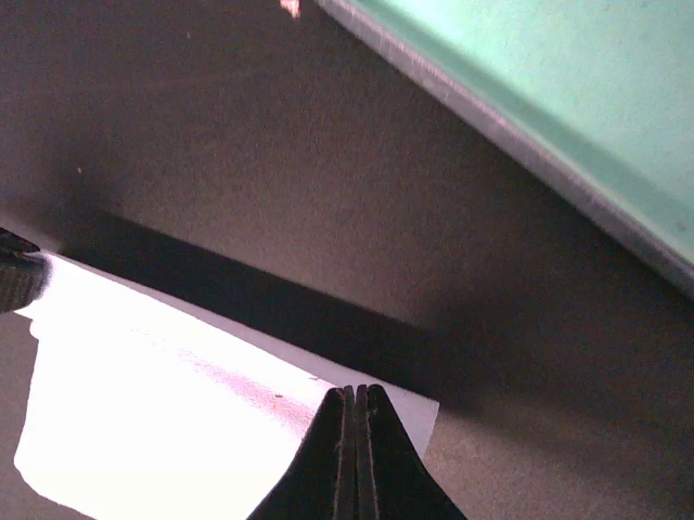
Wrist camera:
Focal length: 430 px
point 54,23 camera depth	0.136m
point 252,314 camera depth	0.131m
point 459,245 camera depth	0.116m
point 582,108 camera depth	0.105m
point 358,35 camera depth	0.116m
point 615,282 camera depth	0.109m
